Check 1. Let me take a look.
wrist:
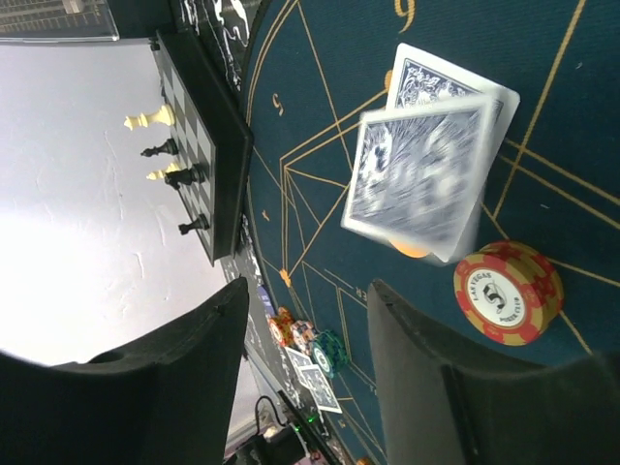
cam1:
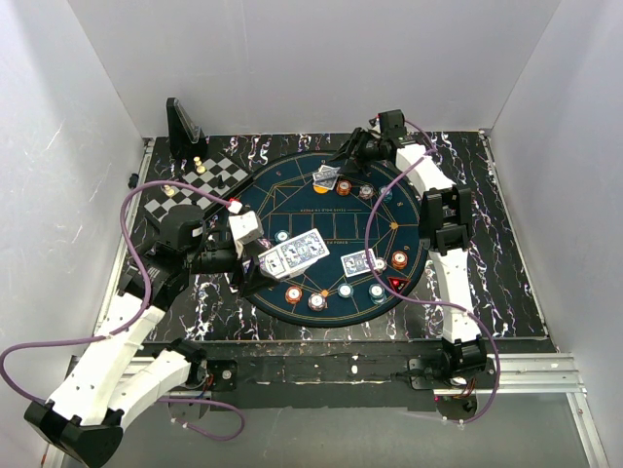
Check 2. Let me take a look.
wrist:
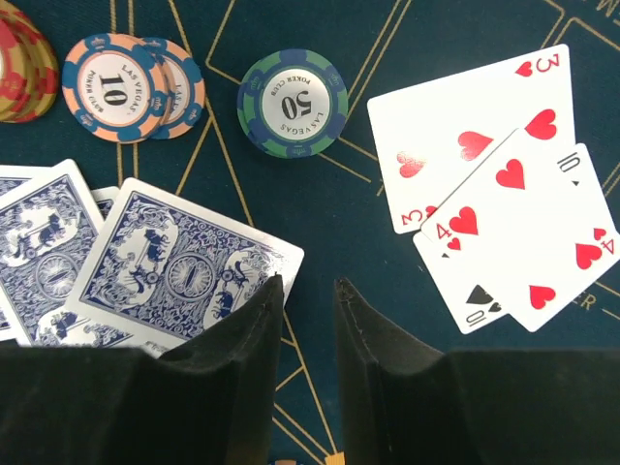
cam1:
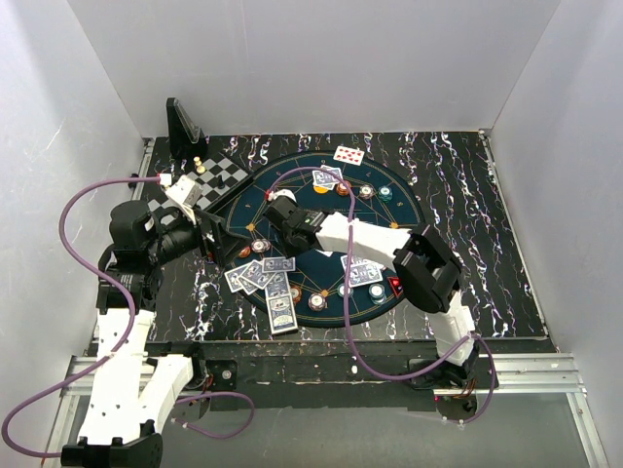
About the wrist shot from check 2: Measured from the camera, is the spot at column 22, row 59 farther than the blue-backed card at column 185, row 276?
Nope
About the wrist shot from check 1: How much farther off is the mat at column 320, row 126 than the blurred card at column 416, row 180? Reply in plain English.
Roughly 2.9 inches farther from the camera.
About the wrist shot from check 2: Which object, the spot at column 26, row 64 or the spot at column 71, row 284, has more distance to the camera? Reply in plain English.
That would be the spot at column 71, row 284.
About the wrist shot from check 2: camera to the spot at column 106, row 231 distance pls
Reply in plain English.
Its depth is about 6.7 inches.
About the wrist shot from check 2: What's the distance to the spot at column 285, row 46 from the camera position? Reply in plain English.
Around 6.2 inches.
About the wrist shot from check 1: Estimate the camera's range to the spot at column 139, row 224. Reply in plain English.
28.7 inches.
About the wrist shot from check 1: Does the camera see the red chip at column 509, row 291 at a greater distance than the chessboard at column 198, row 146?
Nope
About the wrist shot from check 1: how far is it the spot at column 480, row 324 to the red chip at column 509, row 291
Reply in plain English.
1.1 inches or so.
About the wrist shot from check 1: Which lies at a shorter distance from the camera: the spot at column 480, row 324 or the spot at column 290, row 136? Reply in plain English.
Closer: the spot at column 480, row 324
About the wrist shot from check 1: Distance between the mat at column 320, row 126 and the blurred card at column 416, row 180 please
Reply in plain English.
roughly 3.8 inches
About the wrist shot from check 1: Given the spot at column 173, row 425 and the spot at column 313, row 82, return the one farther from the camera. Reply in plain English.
Looks like the spot at column 313, row 82.
